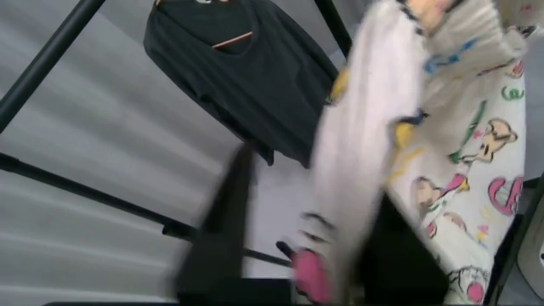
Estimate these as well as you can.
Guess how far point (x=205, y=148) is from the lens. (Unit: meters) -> approx. 1.36 meters
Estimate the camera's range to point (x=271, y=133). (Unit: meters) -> approx. 0.83 meters
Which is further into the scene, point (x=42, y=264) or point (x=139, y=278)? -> point (x=139, y=278)
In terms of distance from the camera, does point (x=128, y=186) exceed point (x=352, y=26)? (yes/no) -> no
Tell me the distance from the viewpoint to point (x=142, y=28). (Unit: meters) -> approx. 1.02 meters
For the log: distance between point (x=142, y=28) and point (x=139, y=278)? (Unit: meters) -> approx. 1.18 meters
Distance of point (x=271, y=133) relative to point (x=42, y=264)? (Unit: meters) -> approx. 1.08 meters
